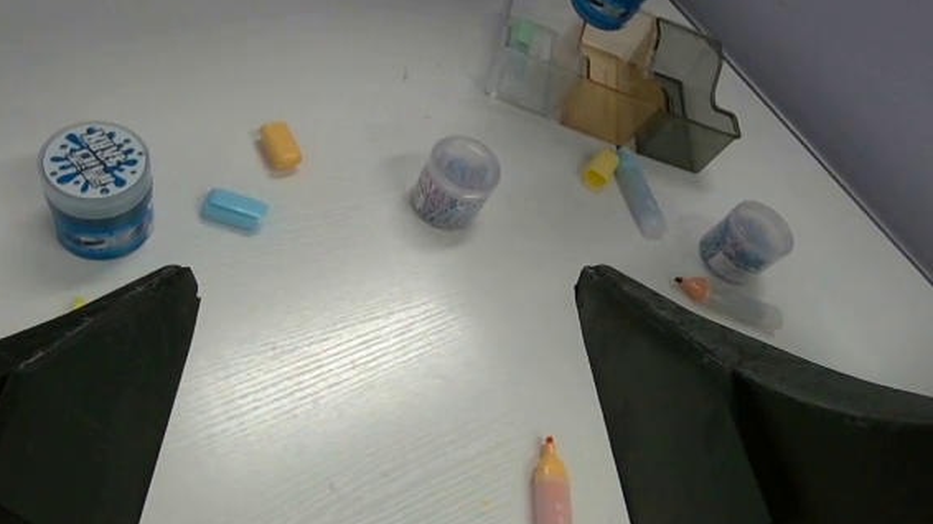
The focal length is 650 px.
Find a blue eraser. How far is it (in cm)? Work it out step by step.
Location: (234, 210)
Opposite edges: (206, 201), (260, 219)
Apparent size = sqrt((260 - 206)**2 + (219 - 201)**2) = 57 px
True size ~ 4.1 cm
Depth = focal length * true size / apparent size = 650 * 4.1 / 57 = 46.8 cm
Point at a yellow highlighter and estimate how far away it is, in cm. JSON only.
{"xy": [282, 152], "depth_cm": 50.3}
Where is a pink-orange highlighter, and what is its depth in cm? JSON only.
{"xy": [554, 523], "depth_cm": 40.2}
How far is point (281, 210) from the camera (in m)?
0.490
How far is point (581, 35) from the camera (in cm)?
67.1
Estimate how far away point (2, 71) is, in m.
0.488
